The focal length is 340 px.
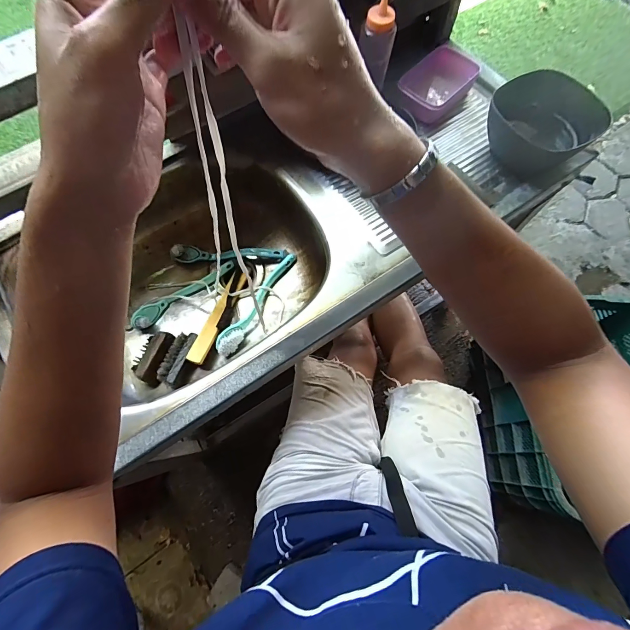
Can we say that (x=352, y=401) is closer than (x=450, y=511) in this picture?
No

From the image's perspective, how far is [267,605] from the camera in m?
0.26

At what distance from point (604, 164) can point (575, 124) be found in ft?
4.29

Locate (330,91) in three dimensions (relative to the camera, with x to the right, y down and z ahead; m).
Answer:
(0.008, -0.119, 0.185)

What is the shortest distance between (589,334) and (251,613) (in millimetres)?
330

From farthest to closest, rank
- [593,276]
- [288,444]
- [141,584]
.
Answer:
[593,276] → [141,584] → [288,444]

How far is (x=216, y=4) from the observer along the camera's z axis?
170mm

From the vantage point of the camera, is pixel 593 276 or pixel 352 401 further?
pixel 593 276

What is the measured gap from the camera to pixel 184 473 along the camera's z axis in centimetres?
102.6

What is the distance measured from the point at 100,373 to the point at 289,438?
0.39 m

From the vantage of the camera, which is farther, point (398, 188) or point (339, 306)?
point (339, 306)

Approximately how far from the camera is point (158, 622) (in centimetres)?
98.3

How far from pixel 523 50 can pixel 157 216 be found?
6.615ft

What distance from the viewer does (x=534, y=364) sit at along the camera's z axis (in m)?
0.29

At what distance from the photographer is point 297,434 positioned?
0.58m

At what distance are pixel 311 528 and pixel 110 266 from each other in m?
0.40

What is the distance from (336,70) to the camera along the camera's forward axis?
0.600 ft

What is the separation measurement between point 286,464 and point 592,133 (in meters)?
0.74

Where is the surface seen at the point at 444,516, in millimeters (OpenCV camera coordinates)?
(175, 276, 480)

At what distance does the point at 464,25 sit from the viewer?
1.75 m

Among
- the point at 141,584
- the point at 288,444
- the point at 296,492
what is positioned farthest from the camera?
the point at 141,584

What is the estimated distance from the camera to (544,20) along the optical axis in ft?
5.84

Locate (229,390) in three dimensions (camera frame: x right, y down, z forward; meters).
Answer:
(-0.122, 0.107, 0.482)
